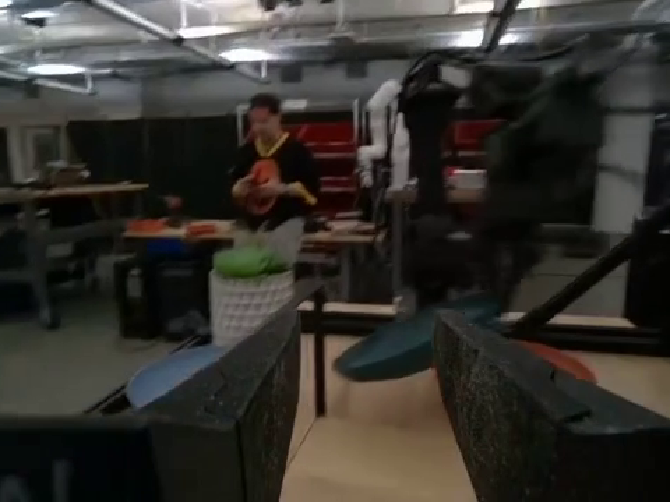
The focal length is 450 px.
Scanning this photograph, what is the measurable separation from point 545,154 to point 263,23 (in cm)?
457.0

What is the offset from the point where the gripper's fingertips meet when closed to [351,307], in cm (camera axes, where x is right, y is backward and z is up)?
(2.2, -80.4, -9.4)

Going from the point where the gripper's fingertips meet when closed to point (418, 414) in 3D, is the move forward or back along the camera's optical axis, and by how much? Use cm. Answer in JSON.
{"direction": "forward", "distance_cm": 41.1}

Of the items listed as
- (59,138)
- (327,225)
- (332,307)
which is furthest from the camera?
(59,138)

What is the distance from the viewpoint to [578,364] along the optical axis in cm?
60.0

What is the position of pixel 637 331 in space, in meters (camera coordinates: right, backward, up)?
(0.488, -0.724, -0.130)

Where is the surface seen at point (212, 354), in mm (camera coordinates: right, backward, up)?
(-181, -666, -154)

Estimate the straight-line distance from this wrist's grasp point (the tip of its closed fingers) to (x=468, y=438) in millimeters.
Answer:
32

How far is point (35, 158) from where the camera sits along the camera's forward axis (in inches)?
174.20

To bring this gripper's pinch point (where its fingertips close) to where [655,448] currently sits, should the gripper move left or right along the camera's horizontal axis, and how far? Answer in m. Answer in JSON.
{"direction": "right", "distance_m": 0.022}

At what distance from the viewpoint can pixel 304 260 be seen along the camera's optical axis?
319.2 cm

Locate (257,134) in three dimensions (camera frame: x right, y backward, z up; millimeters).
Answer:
(-505, -2943, 758)

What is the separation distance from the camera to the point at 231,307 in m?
0.693

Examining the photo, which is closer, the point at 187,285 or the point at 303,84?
the point at 187,285

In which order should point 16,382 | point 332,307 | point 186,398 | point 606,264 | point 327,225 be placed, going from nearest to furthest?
point 186,398 → point 606,264 → point 332,307 → point 16,382 → point 327,225

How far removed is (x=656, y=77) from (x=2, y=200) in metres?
5.556

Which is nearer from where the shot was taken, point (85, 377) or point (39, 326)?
point (85, 377)

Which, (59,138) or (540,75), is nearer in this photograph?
(540,75)

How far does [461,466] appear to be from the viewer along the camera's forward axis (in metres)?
0.432

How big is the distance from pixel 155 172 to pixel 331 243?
2.350 metres

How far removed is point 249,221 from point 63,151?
106.61 inches

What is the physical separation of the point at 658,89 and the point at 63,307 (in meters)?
5.581

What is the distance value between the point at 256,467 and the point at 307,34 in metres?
4.999

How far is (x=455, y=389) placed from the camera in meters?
0.091

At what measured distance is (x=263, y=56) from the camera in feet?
15.251

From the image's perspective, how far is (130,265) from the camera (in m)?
3.180

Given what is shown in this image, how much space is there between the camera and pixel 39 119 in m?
4.560
